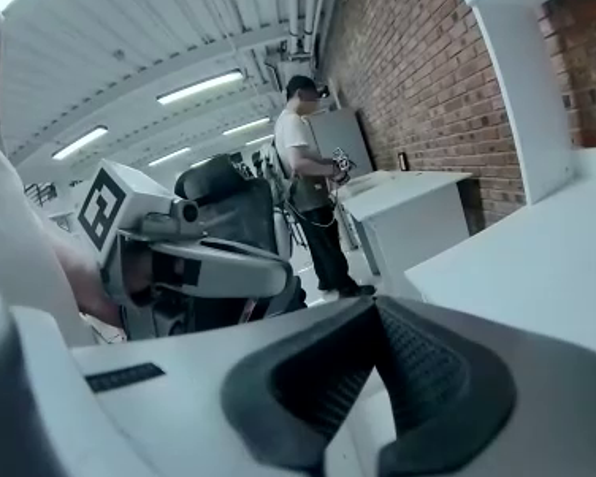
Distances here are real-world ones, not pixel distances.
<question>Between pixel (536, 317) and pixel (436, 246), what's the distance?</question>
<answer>It comes to 94.6 cm.</answer>
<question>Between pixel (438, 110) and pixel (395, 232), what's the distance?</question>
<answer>It comes to 70.4 cm.</answer>
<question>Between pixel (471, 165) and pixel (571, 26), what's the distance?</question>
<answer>It comes to 78.2 cm.</answer>
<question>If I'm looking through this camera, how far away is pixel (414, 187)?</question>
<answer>The camera is 109.5 cm from pixel (414, 187).</answer>
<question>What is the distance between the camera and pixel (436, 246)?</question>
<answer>Roughly 105.8 cm from the viewpoint.</answer>
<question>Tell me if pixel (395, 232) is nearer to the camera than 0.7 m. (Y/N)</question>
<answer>N</answer>
